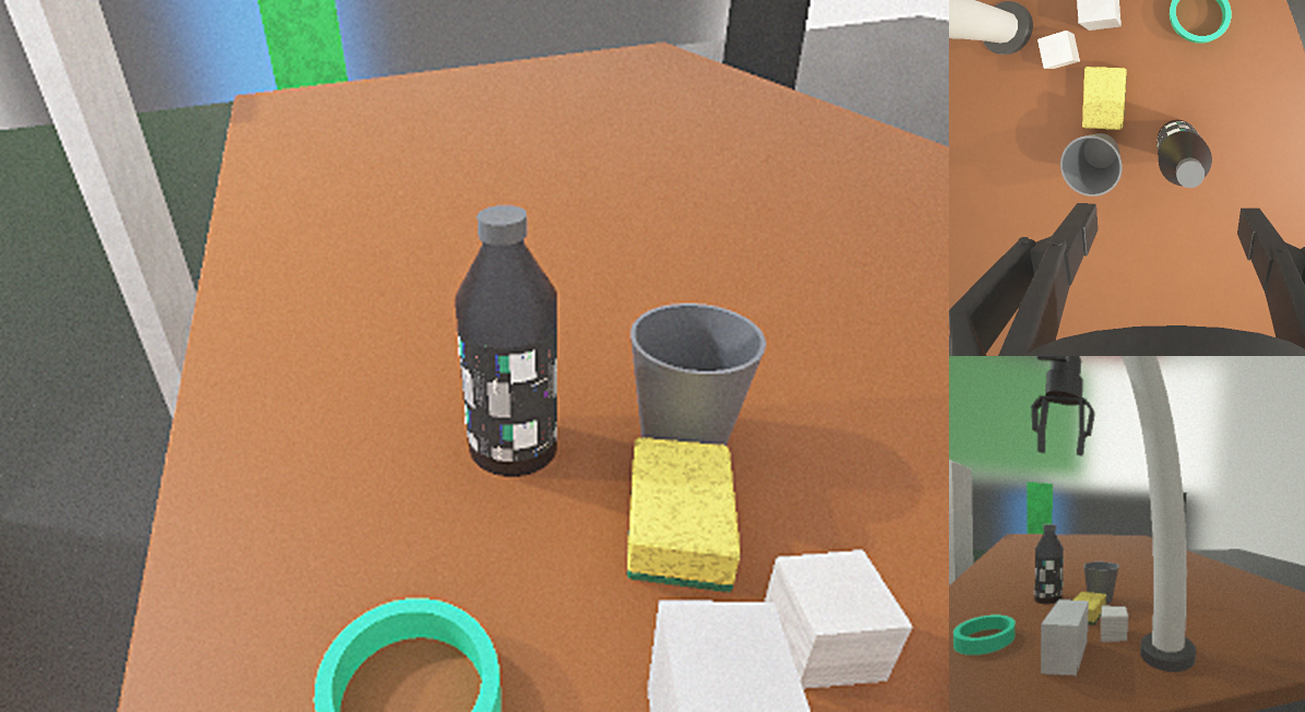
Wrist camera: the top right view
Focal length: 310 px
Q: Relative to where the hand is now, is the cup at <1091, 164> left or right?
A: left
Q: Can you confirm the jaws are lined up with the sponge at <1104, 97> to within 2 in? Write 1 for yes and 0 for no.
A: 0
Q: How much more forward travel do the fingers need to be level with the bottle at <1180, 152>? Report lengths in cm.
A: roughly 19 cm
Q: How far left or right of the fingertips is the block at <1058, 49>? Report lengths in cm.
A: left: 16 cm
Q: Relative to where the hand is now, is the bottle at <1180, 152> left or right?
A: right
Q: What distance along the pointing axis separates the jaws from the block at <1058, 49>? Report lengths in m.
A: roughly 0.30 m
